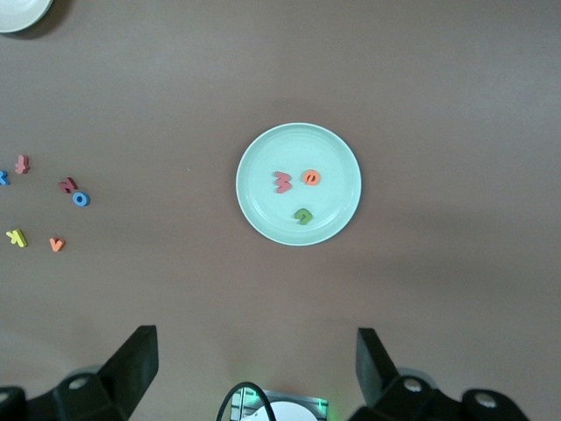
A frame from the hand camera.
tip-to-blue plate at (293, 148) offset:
0.03 m to the right, 0.12 m up, 0.39 m forward
